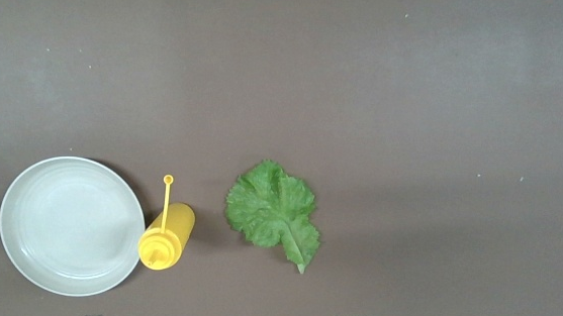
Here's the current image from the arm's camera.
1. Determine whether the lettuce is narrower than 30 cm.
yes
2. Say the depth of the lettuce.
~55.2 cm
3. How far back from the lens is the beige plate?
~55.3 cm
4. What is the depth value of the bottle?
~42.1 cm
